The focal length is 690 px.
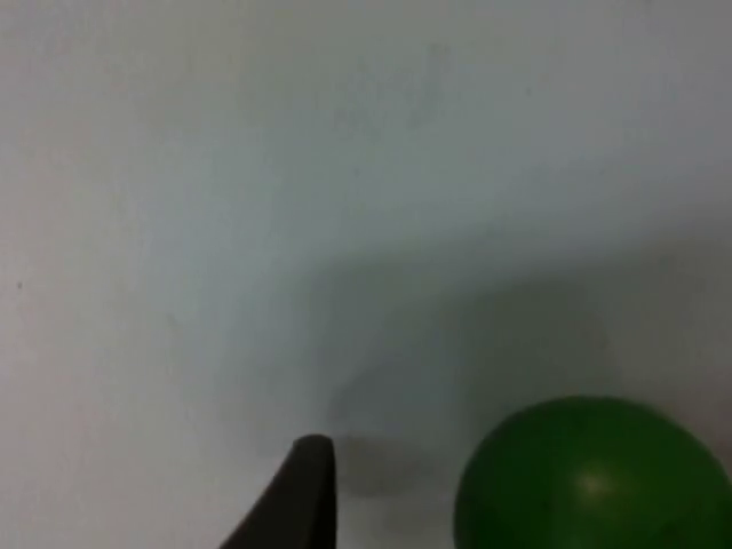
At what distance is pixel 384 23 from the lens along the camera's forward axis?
4.41 inches

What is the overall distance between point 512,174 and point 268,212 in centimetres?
4.2

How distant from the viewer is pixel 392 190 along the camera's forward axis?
11.9cm

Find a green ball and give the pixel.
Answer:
(594, 478)

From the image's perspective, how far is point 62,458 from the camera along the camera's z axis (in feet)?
0.42

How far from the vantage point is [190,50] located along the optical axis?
0.11 metres

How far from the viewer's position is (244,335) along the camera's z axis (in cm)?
12.3

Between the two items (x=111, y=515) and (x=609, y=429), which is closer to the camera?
(x=609, y=429)

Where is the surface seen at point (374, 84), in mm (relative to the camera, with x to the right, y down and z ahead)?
(2, -34, 114)

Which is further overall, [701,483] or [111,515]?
[111,515]

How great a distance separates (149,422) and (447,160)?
0.231ft

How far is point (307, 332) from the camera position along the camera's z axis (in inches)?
4.89

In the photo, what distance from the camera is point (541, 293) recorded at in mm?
126

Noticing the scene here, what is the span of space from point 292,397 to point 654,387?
0.223ft

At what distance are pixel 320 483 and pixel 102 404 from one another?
0.05m

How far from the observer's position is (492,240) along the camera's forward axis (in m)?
0.12

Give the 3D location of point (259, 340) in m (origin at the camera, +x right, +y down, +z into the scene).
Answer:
(-0.019, 0.008, 0.124)
